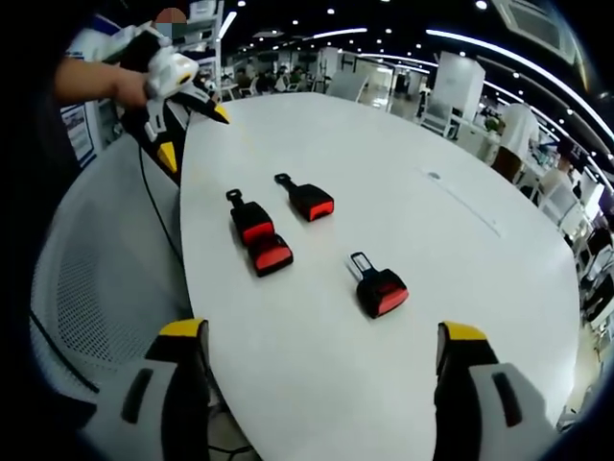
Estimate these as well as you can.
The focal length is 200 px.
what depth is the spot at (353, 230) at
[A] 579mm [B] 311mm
B
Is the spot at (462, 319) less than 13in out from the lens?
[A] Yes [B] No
A
